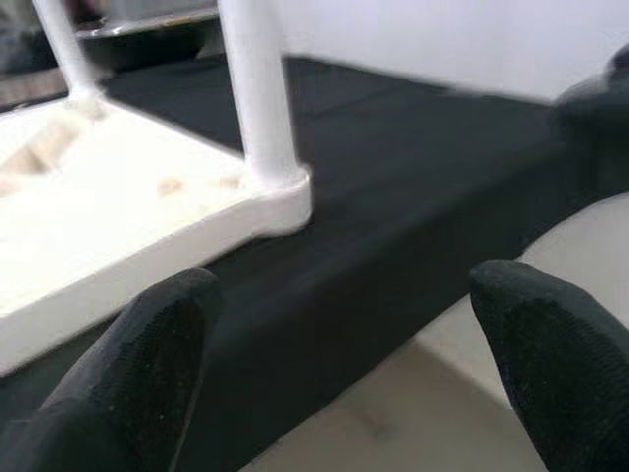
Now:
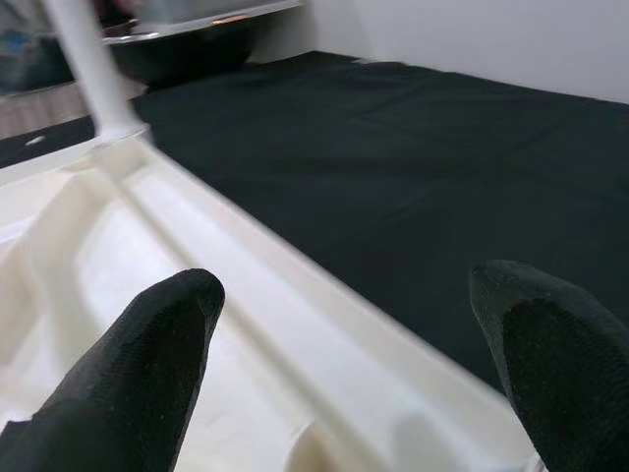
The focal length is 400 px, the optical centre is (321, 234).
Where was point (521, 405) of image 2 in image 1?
on the gripper
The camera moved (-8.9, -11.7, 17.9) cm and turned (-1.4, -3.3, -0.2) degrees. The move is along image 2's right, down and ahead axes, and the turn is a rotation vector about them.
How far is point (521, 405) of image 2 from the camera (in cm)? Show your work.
Match in image 1: it moves with the camera, so can't triangulate
Depth ≈ 8.4 cm
